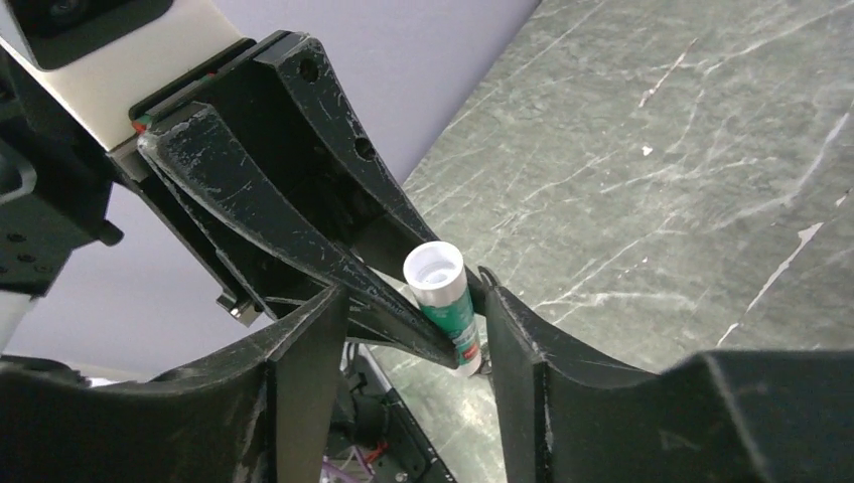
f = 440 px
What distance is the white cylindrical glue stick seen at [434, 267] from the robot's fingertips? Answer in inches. It measures 0.4 inches.
